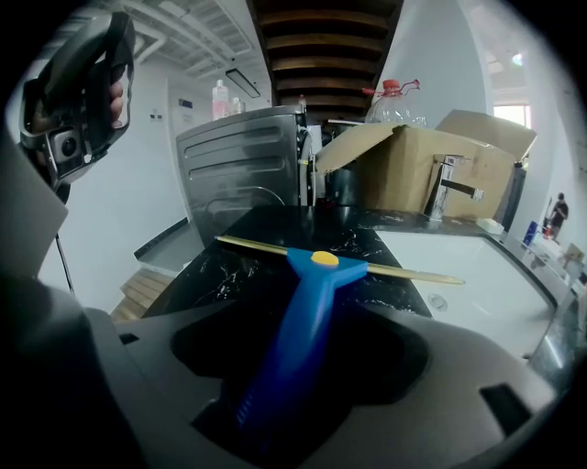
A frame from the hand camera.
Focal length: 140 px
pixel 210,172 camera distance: 0.460 m
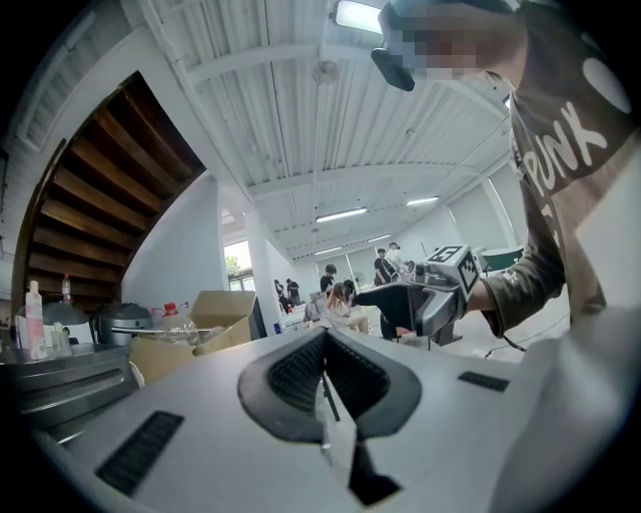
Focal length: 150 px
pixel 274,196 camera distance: 2.559 m
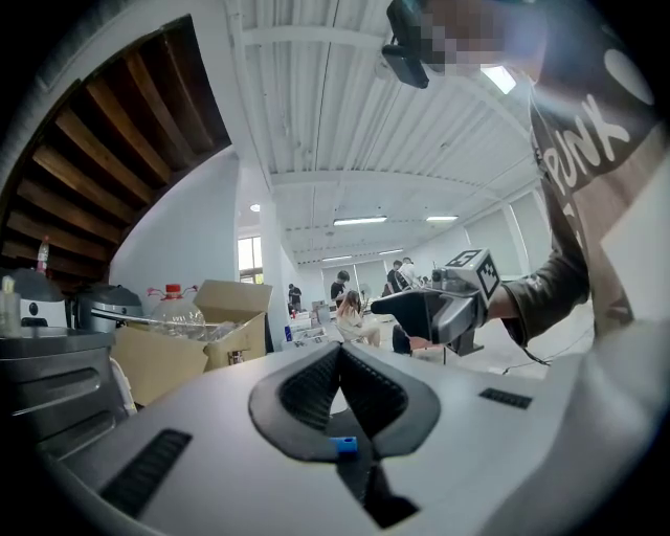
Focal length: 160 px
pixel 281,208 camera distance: 2.866 m
